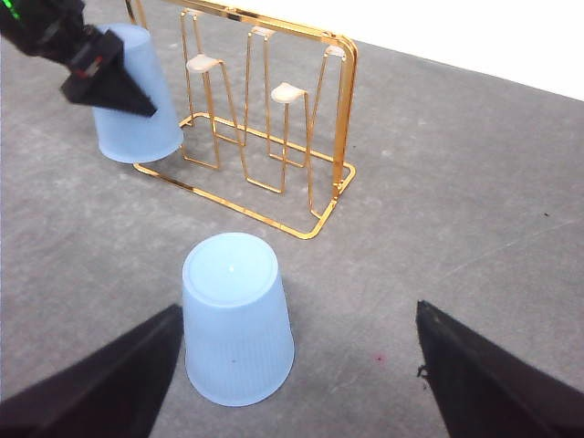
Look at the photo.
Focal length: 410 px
I need to know: is the spot at 430,338 nearer the camera than the spot at 298,344 is? Answer: yes
I'd like the distance from the camera to the spot at 435,317. Give it in millimetres. Roughly is fine. Answer: approx. 114 mm
I'd like to know which is nearer the camera: the spot at 528,95 or the spot at 156,388. Answer: the spot at 156,388
What's the distance to the spot at 61,391 from the camera position (millimetres)? Roughly is fine. Answer: approx. 77 mm
Using depth, how far is the spot at 435,317 from the spot at 61,391 (millimetres)? Roughly is fine. Answer: approx. 90 mm
